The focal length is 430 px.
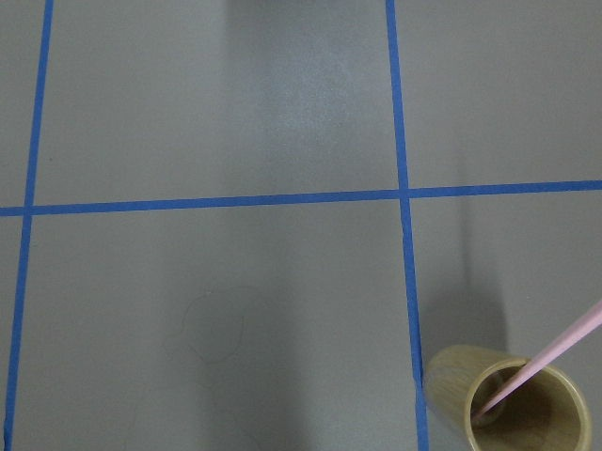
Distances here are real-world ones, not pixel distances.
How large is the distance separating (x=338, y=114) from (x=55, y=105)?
0.316 metres

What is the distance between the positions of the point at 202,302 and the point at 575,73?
0.458 m

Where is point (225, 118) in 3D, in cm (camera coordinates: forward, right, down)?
(47.3, -8.4, -11.5)

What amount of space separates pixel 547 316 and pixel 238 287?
11.90 inches

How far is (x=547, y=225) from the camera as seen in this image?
0.433 metres

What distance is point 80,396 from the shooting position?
428 mm

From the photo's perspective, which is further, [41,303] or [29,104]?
[29,104]

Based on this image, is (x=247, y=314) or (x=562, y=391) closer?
(x=562, y=391)

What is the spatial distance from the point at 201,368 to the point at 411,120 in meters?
0.332

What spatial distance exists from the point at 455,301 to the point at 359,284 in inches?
3.71

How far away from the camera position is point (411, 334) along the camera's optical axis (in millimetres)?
422

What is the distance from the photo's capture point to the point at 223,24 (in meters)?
0.494

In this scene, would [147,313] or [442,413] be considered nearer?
[442,413]

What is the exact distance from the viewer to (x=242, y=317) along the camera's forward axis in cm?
43.4

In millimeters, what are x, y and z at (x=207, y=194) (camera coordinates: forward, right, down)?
(459, -100, -32)

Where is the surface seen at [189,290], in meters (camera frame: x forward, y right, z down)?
(0.442, -0.114, 0.068)

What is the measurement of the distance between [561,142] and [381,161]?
18.5cm

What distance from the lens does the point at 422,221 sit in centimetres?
44.1

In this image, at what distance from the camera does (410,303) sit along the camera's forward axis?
0.427 meters

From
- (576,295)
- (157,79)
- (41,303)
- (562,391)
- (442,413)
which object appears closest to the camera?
(562,391)

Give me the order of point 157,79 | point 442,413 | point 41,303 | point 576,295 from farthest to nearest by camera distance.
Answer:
point 157,79 > point 41,303 > point 576,295 > point 442,413

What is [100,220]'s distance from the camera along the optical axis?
460mm

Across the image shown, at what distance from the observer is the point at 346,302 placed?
16.96 inches
